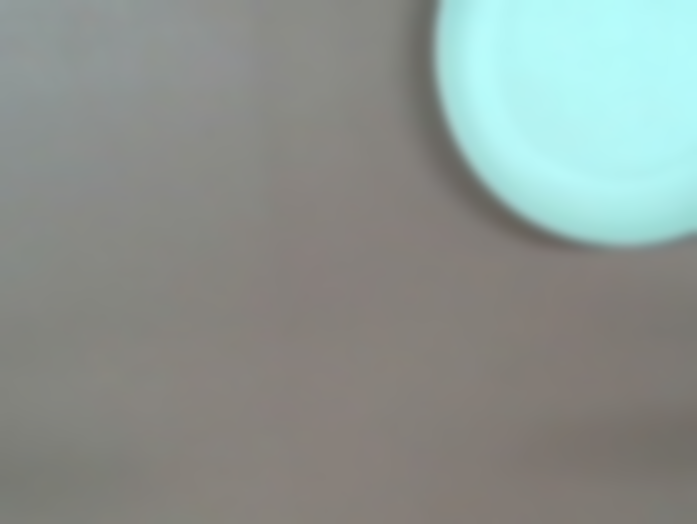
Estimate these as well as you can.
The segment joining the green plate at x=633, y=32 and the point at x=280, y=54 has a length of 21 centimeters.
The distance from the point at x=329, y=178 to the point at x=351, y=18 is 10 centimeters.
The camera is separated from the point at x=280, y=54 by 54 centimeters.
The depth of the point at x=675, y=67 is 51 centimeters.
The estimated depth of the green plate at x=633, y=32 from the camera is 51 centimeters.
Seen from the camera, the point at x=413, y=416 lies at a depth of 57 centimeters.
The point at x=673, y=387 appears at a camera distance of 55 centimeters.
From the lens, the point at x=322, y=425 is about 57 centimeters away.
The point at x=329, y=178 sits 55 centimeters from the camera.
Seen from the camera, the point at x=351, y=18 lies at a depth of 53 centimeters.
